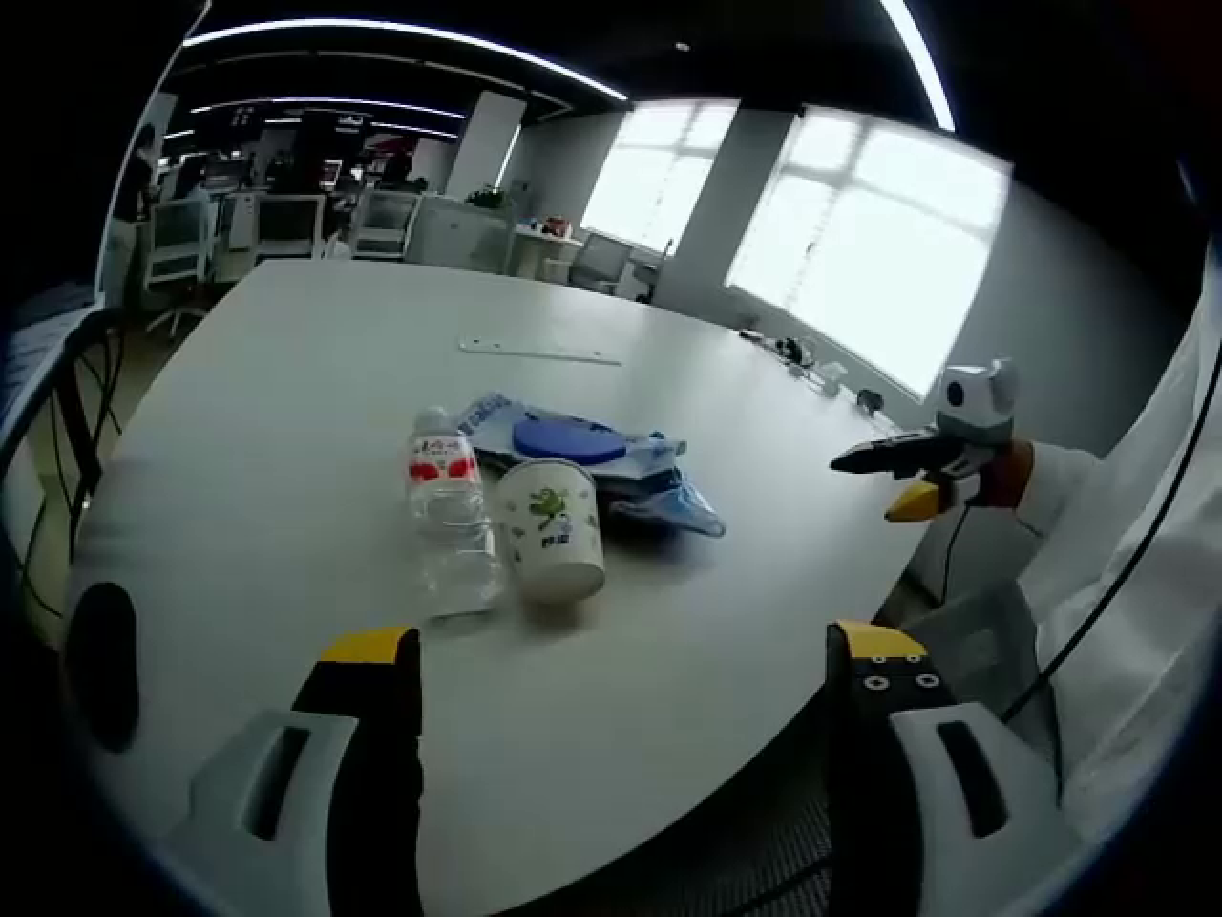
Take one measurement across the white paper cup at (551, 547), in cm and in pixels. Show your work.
Real size: about 9.7 cm
Edges: (541, 459), (558, 603)
Apparent size = sqrt((558 - 541)^2 + (603 - 459)^2) = 145 px
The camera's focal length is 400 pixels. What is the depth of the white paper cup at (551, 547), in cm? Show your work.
Distance = focal length * real size / apparent size = 400 * 9.7 / 145 = 26.8 cm
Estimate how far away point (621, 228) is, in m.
3.774
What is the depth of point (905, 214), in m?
1.755
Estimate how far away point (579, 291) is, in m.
1.190
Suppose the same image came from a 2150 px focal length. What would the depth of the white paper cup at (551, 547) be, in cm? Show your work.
Distance = focal length * real size / apparent size = 2150 * 9.7 / 145 = 143.8 cm
